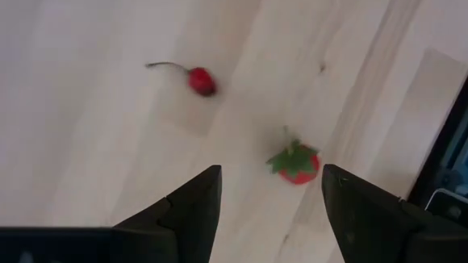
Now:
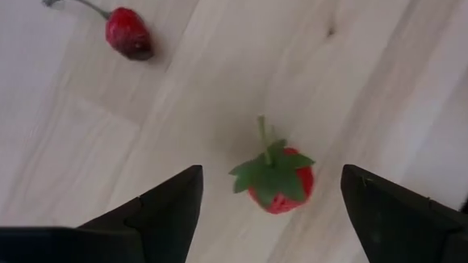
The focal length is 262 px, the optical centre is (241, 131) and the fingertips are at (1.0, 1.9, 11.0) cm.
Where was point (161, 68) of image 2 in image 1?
[220, 100]
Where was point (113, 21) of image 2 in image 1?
[193, 76]
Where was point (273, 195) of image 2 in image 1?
[295, 174]
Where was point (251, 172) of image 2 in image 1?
[280, 160]
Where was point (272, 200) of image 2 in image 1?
[294, 177]
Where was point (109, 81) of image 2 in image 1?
[187, 110]
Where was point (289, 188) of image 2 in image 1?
[304, 169]
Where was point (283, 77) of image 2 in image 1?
[295, 99]
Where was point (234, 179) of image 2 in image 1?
[269, 166]
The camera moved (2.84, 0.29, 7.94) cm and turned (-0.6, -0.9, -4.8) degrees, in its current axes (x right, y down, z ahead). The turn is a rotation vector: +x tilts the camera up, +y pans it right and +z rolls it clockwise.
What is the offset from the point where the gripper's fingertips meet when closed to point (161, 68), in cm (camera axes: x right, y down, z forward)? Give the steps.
Same point in image 1: (220, 100)
Lens distortion: small
With the camera's turn undone = (220, 100) rotated by (0.6, 0.9, 4.8) degrees = (227, 96)
Parallax in x = 227 − 161 = 66 px
Pixels from centre = 227 − 241 = -14 px
Depth = (focal length × move right − pixels from centre × move ahead) ÷ parallax = (262 × 2.84 − (-14) × 7.94) ÷ 66 = (744.08 − (-111.16)) ÷ 66 = 855.24 ÷ 66 = 13.0 cm
Right of the camera = (x − centre x) × depth ÷ focal length = (161 − 241) × 13.0 ÷ 262 = -4.0 cm
Down from the camera = (y − centre y) × depth ÷ focal length = (68 − 131) × 13.0 ÷ 262 = -3.1 cm
From the fingertips = (right, down, depth) − fingertips = (-4.0, -3.1, 13.0) − (1.0, 1.9, 11.0) = (-5.0, -5.0, 2.0) cm
If I closed now, would that point be between the fingertips? no
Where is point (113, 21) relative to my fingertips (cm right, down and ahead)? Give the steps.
Same point in image 1: (193, 76)
Lens distortion: small
With the camera's turn undone = (193, 76) rotated by (0.6, 0.9, 4.8) degrees = (202, 70)
Parallax in x = 202 − 113 = 89 px
Pixels from centre = 202 − 241 = -39 px
Depth = (focal length × move right − pixels from centre × move ahead) ÷ parallax = (262 × 2.84 − (-39) × 7.94) ÷ 89 = (744.08 − (-309.66)) ÷ 89 = 1053.74 ÷ 89 = 11.8 cm
Right of the camera = (x − centre x) × depth ÷ focal length = (113 − 241) × 11.8 ÷ 262 = -5.8 cm
Down from the camera = (y − centre y) × depth ÷ focal length = (21 − 131) × 11.8 ÷ 262 = -5.0 cm
From the fingertips = (right, down, depth) − fingertips = (-5.8, -5.0, 11.8) − (1.0, 1.9, 11.0) = (-6.8, -6.9, 0.8) cm
If I closed now, would that point be between the fingertips? no
